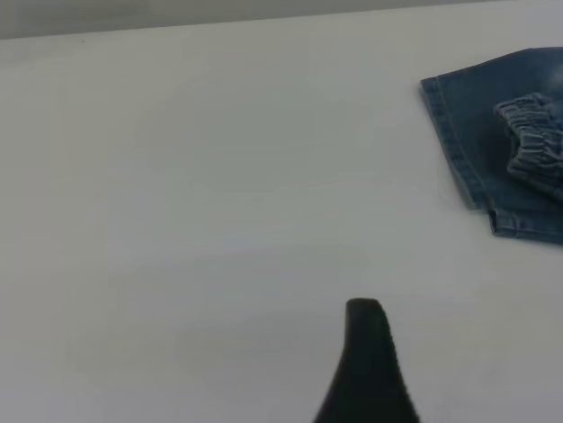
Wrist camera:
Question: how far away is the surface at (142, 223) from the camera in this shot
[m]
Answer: 0.526

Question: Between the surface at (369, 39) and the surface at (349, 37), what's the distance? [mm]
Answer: 24

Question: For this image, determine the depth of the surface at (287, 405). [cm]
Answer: 42.2

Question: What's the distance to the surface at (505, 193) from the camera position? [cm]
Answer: 51.8

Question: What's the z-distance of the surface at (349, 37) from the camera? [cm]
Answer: 67.4

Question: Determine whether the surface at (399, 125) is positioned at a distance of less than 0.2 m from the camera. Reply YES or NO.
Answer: NO

